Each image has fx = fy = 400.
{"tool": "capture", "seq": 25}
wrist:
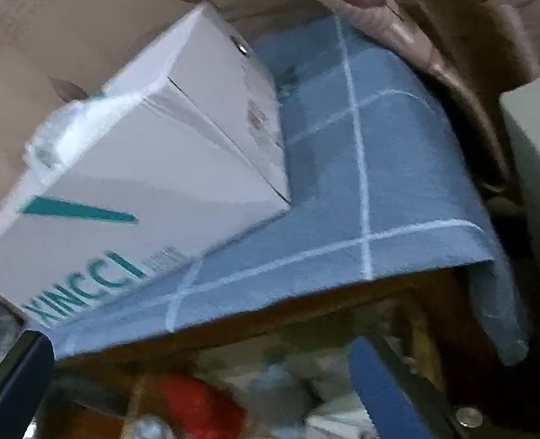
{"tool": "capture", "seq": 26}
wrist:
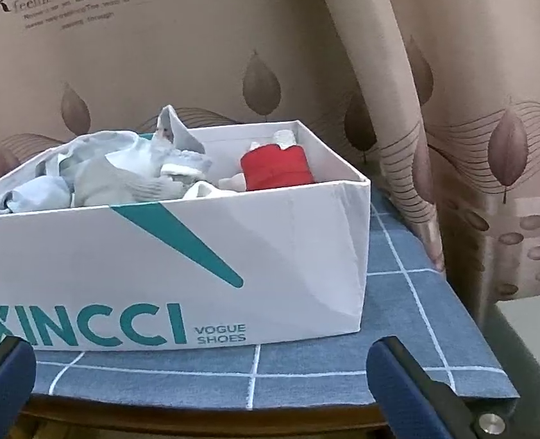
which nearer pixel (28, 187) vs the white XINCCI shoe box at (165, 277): The white XINCCI shoe box at (165, 277).
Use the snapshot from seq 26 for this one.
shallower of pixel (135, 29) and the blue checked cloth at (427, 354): The blue checked cloth at (427, 354).
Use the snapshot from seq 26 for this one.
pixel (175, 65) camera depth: 509 millimeters.
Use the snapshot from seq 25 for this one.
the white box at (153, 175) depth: 228 millimeters.
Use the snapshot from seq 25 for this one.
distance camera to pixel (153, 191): 236 millimeters.
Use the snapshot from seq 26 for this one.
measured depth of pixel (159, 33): 484 millimeters.
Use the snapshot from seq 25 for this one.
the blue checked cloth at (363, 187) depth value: 219 millimeters.
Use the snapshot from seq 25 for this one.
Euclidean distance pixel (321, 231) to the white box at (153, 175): 104 millimeters.
